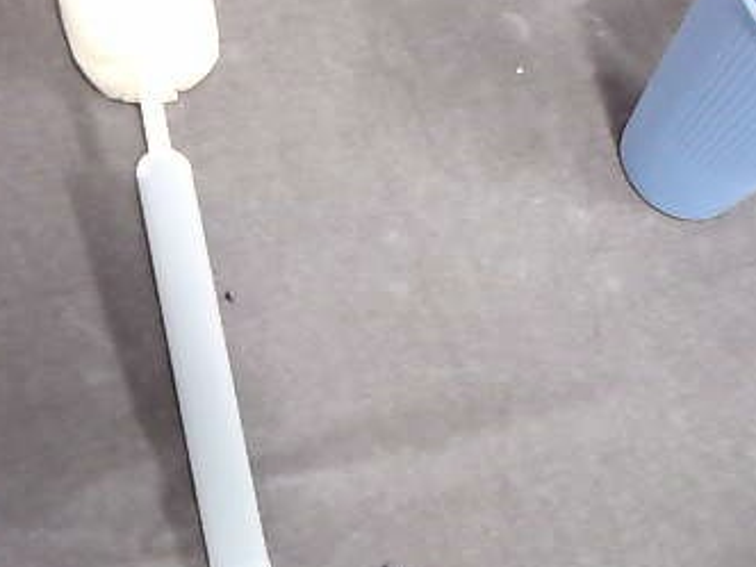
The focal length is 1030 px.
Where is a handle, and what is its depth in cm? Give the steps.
Location: (237, 549)
Edge pixels: (179, 395), (232, 385)
Size in the image = √((232 - 179)² + (395 - 385)²) = 54 px
Real size ≈ 1.8 cm
Depth = focal length · real size / size in the image = 1030 · 1.8 / 54 = 34.3 cm
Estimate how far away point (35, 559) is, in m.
0.322
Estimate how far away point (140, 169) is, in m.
0.355
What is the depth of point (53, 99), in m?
0.383
